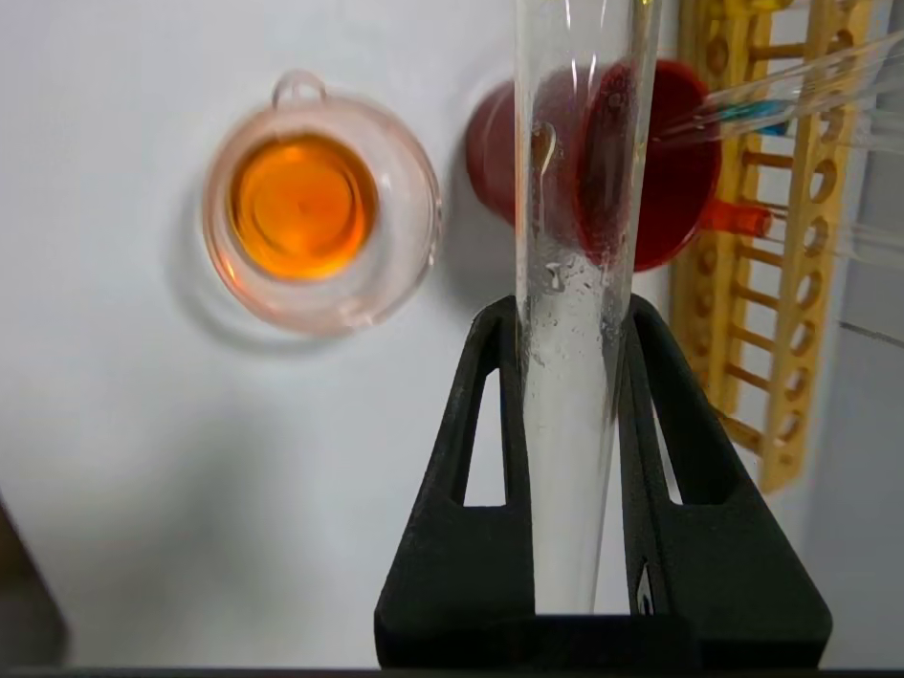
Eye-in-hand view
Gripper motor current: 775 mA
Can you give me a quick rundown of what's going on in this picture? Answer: A black gripper is holding a clear glass or plastic tube with droplets on its inside, above a white surface. Nearby are a see-through dish with some liquid in it, a cup lying or standing partly behind the tube, and a rack with round holes. A few more clear tubes reach in from the right.
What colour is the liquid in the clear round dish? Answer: Bright orange
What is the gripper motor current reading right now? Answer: The gripper motor current reads 775 mA.
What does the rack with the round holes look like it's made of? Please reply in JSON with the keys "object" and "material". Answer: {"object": "rack with round holes", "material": "wood"}
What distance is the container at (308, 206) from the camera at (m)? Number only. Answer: 0.261
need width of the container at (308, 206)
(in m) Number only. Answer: 0.103
